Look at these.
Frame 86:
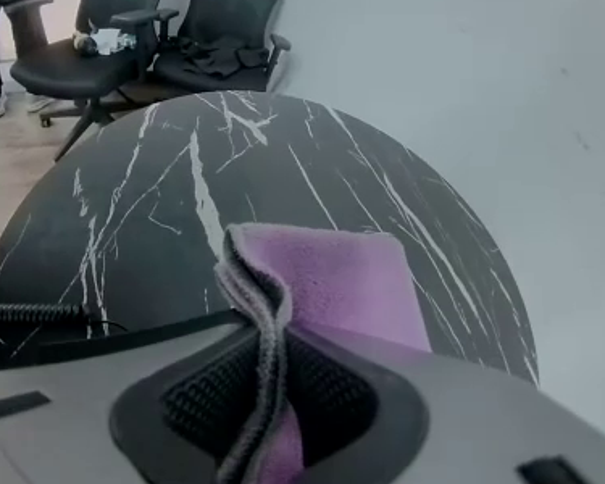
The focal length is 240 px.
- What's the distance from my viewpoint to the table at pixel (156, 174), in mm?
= 228
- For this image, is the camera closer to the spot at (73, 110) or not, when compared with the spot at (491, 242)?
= no
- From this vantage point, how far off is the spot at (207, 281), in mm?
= 204
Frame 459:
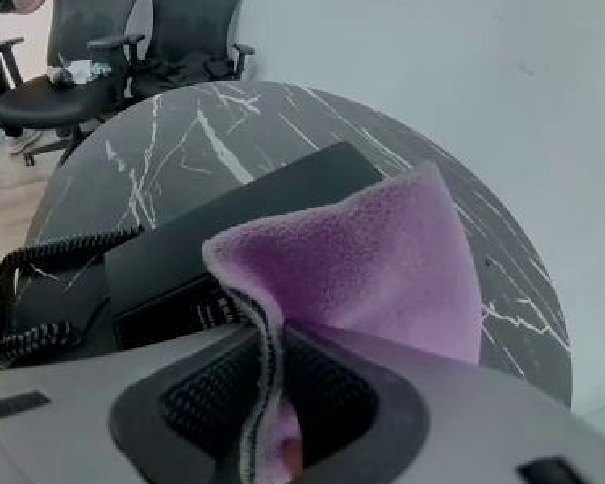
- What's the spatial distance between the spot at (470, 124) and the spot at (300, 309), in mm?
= 669
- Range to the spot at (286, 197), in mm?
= 148
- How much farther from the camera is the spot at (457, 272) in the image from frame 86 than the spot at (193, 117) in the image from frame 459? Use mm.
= 66
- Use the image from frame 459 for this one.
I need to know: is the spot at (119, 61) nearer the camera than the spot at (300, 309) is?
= no
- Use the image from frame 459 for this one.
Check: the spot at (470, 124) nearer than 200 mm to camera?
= no
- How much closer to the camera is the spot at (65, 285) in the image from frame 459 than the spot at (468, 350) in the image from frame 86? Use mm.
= 166
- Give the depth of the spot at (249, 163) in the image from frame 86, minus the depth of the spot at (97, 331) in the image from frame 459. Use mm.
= 168
